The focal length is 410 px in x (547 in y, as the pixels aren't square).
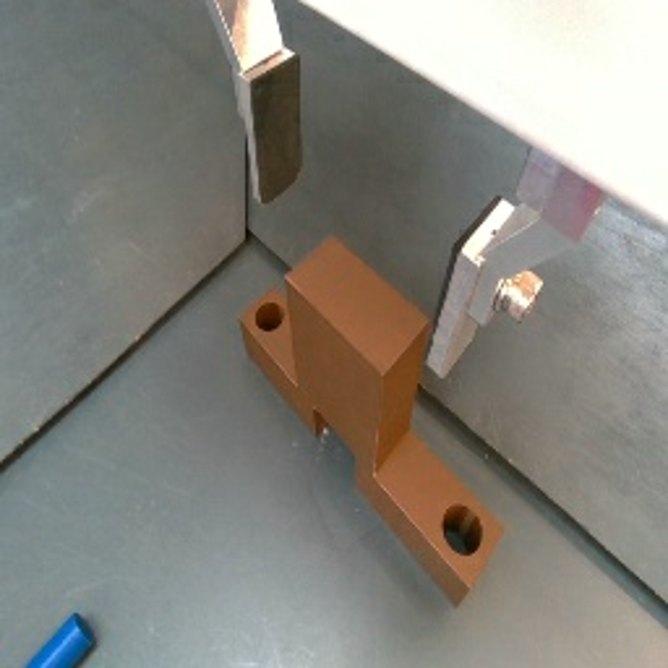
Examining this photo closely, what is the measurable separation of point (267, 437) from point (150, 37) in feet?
0.772

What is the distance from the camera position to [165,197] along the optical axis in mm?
305

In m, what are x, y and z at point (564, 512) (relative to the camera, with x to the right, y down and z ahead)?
(0.137, 0.076, 0.233)

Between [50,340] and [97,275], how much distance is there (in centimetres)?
4.4

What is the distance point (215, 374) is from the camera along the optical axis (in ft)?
0.944

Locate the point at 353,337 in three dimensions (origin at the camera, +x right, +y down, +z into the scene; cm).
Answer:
(1.1, 0.0, 17.0)

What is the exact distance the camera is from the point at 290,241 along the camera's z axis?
0.322 metres

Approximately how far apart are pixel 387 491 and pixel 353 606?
50 millimetres

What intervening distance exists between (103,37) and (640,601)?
1.368 feet

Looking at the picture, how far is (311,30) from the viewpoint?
1.013 ft

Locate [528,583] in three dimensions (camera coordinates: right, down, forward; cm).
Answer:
(10.8, 9.9, 21.6)

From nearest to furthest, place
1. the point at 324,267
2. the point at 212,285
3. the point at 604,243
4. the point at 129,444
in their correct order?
the point at 324,267 < the point at 604,243 < the point at 129,444 < the point at 212,285

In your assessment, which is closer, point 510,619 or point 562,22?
point 562,22

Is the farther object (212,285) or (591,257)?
(212,285)

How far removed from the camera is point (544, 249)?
0.095 m

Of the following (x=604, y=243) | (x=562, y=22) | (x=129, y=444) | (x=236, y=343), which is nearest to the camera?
(x=562, y=22)

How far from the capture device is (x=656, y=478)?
0.202 m

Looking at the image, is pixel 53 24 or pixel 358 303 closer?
pixel 358 303

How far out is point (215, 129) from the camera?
325 millimetres

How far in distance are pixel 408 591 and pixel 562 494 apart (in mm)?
94

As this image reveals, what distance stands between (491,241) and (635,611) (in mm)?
197

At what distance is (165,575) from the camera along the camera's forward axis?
0.225 metres

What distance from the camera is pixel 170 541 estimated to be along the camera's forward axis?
23.4cm
